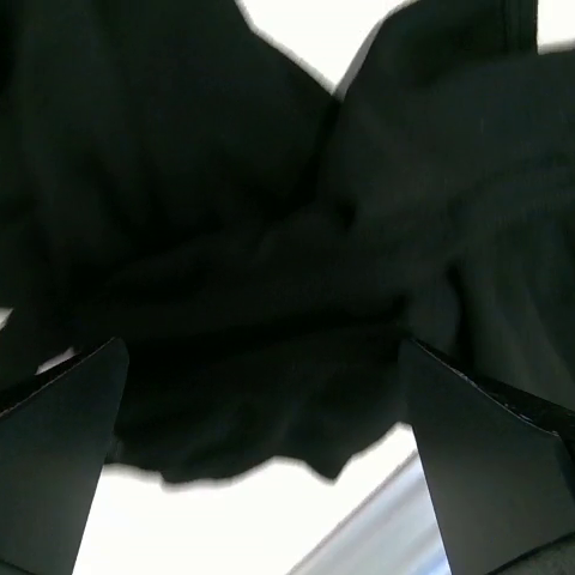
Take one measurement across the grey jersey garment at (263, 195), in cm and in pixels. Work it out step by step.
Physical span ≈ 15.0 cm
Endpoints: (263, 42), (263, 461)
Span in pixels = 461 - 42 = 419 px
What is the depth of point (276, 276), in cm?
14.6
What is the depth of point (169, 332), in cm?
15.7
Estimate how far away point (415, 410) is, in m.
0.14
